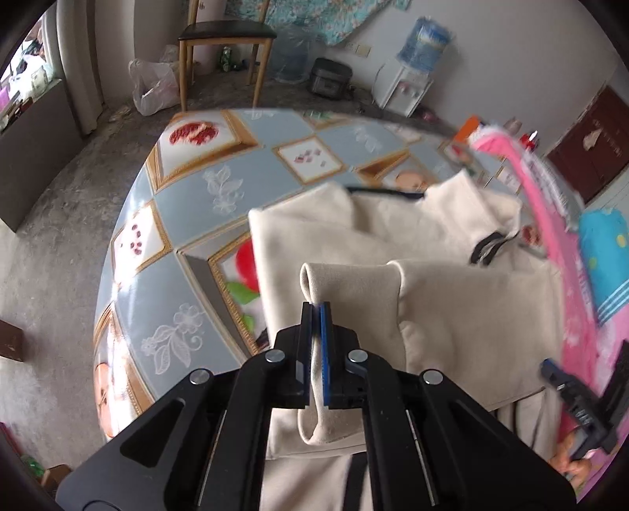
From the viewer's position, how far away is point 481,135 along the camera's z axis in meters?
0.531

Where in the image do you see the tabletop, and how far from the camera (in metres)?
(184,204), 0.193 metres

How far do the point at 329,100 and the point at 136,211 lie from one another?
4.510 feet

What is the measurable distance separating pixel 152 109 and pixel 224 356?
1.232 meters

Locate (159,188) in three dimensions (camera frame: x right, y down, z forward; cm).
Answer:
(-15.4, -6.1, 19.6)

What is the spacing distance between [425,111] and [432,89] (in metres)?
0.195

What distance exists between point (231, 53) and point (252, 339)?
64.74 inches

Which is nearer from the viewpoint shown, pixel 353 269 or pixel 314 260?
pixel 353 269

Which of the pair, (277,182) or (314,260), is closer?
(314,260)

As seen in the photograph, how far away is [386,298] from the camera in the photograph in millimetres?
151

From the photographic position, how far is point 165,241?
173 millimetres

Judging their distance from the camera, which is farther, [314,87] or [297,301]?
[314,87]

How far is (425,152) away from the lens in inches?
13.73

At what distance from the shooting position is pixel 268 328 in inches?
6.14

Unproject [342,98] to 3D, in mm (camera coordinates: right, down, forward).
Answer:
(158, -945, 1280)

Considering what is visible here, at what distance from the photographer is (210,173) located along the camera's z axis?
0.216 meters

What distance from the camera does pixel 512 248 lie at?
0.288m

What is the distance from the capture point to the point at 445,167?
1.151 ft
